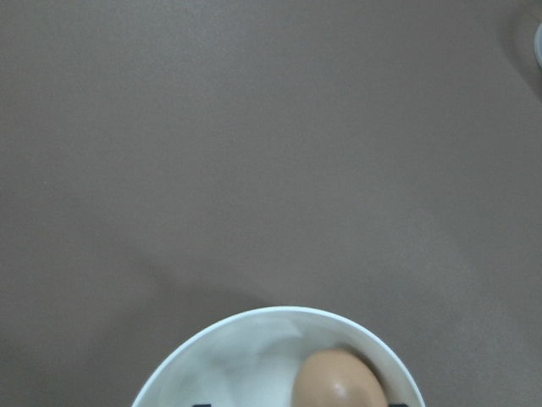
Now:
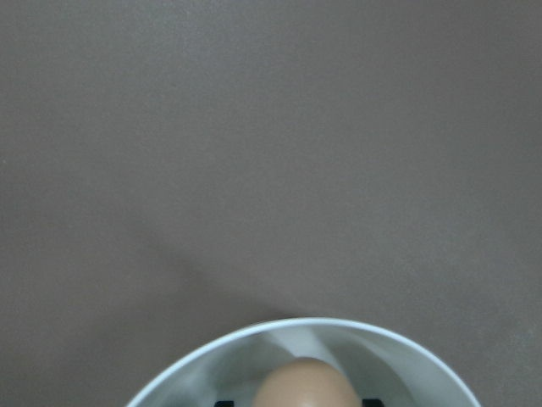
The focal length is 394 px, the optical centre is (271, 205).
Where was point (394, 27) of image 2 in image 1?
[365, 70]
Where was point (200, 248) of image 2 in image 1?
[201, 253]
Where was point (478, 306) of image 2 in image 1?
[429, 303]
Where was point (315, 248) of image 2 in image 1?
[295, 254]
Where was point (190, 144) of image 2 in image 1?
[195, 168]
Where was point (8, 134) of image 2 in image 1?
[48, 159]
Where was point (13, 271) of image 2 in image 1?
[52, 270]
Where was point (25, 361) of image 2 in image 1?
[61, 341]
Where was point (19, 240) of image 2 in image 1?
[56, 245]
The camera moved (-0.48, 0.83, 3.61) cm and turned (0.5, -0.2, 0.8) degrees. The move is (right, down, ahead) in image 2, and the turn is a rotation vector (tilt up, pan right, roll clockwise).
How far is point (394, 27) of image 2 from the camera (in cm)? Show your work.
Match in image 1: (365, 70)
Lens distortion: small
Without the rotation = (365, 70) rotated by (-0.5, 0.2, -0.8) degrees = (364, 72)
Shift in y = 72 − 27 = 45 px
Pixels from centre = 72 − 205 = -133 px
Depth = (focal length × move down − pixels from centre × move ahead) ÷ shift = (394 × 0.83 − (-133) × 3.61) ÷ 45 = (327.02 − (-480.13)) ÷ 45 = 807.15 ÷ 45 = 17.9 cm
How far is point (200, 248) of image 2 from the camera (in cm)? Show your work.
Match in image 1: (201, 253)
Lens distortion: small
Without the rotation = (201, 253) rotated by (-0.5, 0.2, -0.8) degrees = (203, 257)
Shift in y = 257 − 248 = 9 px, too small to triangulate
Depth by eye ≈ 15.3 cm
